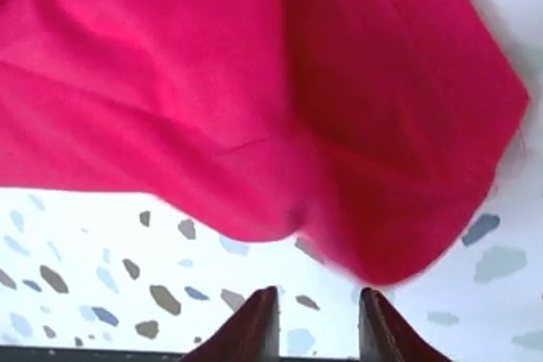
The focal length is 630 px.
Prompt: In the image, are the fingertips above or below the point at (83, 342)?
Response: above

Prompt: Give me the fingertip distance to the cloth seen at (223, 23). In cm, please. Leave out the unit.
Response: 8.1

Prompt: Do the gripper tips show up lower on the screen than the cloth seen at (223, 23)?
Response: yes

